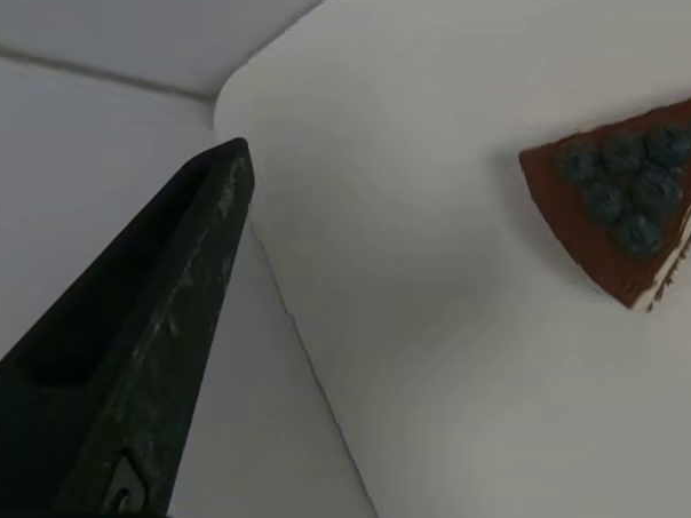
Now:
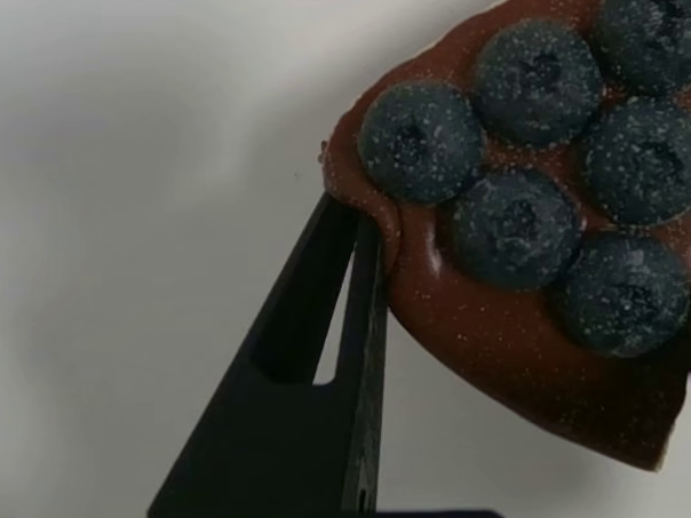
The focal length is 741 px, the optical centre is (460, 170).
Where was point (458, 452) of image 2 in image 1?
[570, 339]
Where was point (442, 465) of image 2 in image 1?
[560, 345]
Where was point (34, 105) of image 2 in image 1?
[412, 113]
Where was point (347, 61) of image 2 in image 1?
[570, 129]
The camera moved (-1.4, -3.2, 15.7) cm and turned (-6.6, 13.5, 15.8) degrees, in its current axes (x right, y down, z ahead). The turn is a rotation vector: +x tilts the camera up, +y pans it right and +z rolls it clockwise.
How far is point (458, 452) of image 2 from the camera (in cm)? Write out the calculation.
Same point in image 1: (570, 339)
Lens distortion: small
With the camera's turn undone = (570, 339) rotated by (6.6, -13.5, -15.8) degrees = (425, 239)
Parallax in y = 239 - 452 = -213 px
Pixels from centre = 239 - 170 = 69 px
Depth = (focal length * move down - pixels from centre * move ahead) / parallax = (741 * (-3.2) - 69 * 15.7) / (-213) = (-2371.2 - 1083.3) / (-213) = -3454.5 / (-213) = 16.2 cm
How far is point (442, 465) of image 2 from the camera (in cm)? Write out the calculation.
Same point in image 1: (560, 345)
Lens distortion: small
With the camera's turn undone = (560, 345) rotated by (6.6, -13.5, -15.8) degrees = (417, 247)
Parallax in y = 247 - 465 = -218 px
Pixels from centre = 247 - 170 = 77 px
Depth = (focal length * move down - pixels from centre * move ahead) / parallax = (741 * (-3.2) - 77 * 15.7) / (-218) = (-2371.2 - 1208.9) / (-218) = -3580.1 / (-218) = 16.4 cm
